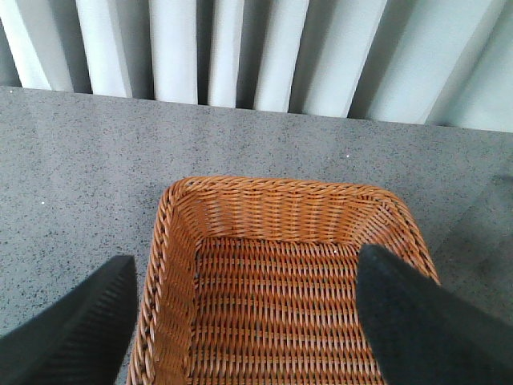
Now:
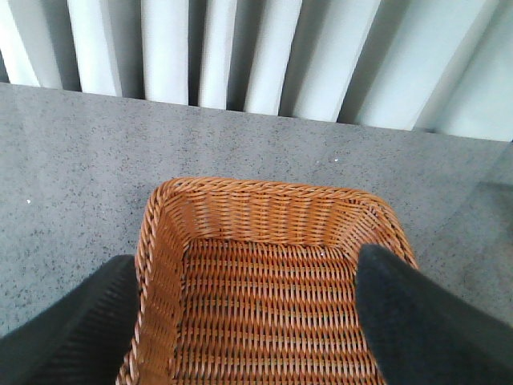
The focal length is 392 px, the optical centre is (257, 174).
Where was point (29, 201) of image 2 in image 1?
[43, 203]
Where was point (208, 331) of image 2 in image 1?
[222, 329]
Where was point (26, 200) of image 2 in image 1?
[40, 202]
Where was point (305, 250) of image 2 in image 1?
[318, 247]
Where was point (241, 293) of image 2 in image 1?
[255, 292]
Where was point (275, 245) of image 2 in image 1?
[287, 243]
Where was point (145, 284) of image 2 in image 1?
[159, 283]
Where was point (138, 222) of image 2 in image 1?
[150, 222]
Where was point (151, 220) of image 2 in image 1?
[163, 219]
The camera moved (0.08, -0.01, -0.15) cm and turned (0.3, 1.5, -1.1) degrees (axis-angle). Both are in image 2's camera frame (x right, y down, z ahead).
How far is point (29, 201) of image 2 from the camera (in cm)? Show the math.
Same point in image 1: (43, 203)
Lens distortion: small
With the camera's turn undone = (43, 203) rotated by (-0.3, -1.5, 1.1) degrees = (29, 201)
Shift in x = 29 - 29 = 0 px, too small to triangulate
Depth by eye ≈ 42.0 cm
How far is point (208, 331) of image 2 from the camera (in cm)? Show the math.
Same point in image 1: (222, 329)
Lens distortion: small
With the camera's turn undone = (222, 329) rotated by (-0.3, -1.5, 1.1) degrees = (209, 331)
Shift in x = 209 - 208 = 1 px, too small to triangulate
Depth by eye ≈ 34.1 cm
